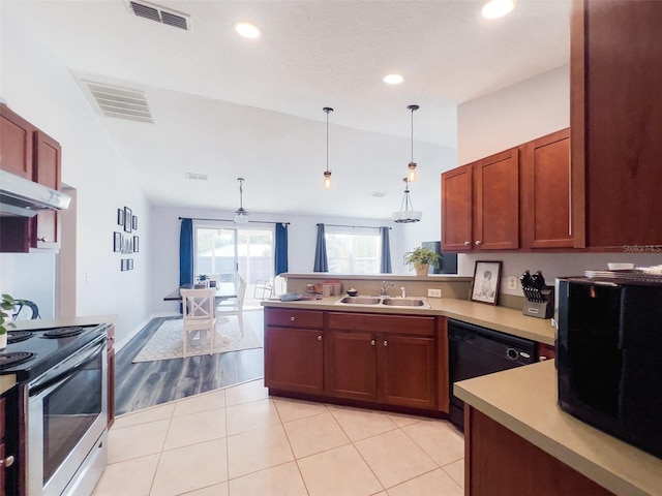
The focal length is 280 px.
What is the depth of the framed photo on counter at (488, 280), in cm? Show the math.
Endpoints: (489, 260), (483, 303)
True size ≈ 38.2 cm
Size in pixels = √((489 − 483)² + (303 − 260)²) = 43 px
Depth = focal length × true size / size in pixels = 280 × 38.2 / 43 = 248.7 cm
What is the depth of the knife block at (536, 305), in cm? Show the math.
Endpoints: (545, 286), (545, 319)
True size ≈ 21.8 cm
Size in pixels = 319 − 286 = 33 px
Depth = focal length × true size / size in pixels = 280 × 21.8 / 33 = 185.0 cm
